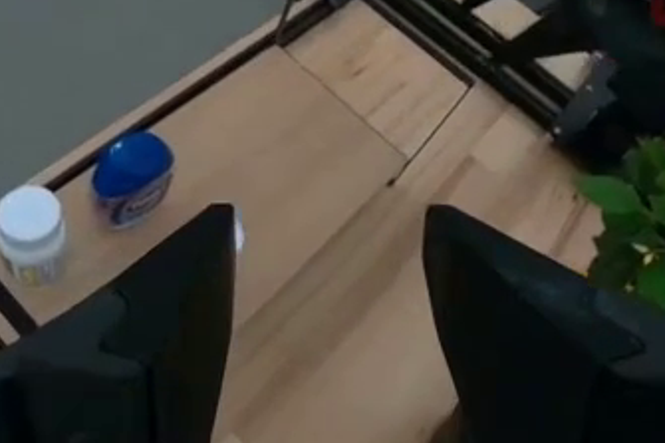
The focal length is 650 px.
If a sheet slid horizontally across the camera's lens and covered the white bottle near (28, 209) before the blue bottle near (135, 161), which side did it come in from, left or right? left
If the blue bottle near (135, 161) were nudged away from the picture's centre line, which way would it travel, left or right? left
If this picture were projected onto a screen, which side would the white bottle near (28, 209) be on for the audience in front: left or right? left
